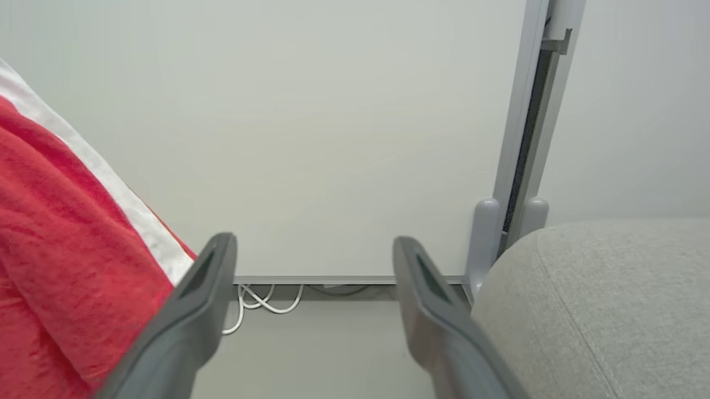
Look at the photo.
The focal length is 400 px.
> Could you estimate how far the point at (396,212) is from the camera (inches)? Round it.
28 in
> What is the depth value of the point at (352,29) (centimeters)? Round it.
57 cm
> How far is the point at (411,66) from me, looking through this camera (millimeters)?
596 mm
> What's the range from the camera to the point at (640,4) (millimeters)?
565 mm
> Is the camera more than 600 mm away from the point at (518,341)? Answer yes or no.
no
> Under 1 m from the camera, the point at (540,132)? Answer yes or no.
yes
